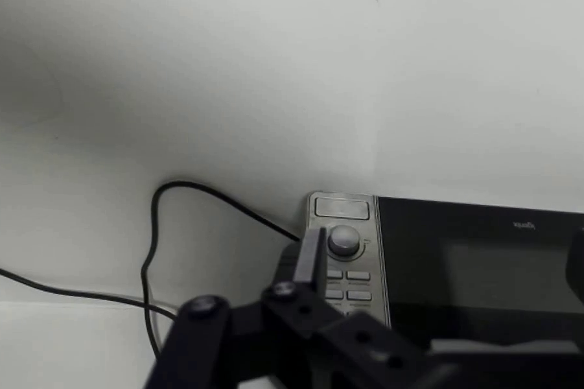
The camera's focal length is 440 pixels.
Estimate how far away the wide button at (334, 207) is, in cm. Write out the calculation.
Real span ≈ 6.1 cm
Edges: (315, 206), (369, 210)
Span in pixels = sqrt((369 - 315)^2 + (210 - 206)^2) = 54 px
Depth = focal length * real span / span in pixels = 440 * 6.1 / 54 = 49.7 cm
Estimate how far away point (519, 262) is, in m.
0.485
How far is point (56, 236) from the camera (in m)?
0.559
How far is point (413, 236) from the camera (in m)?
0.482
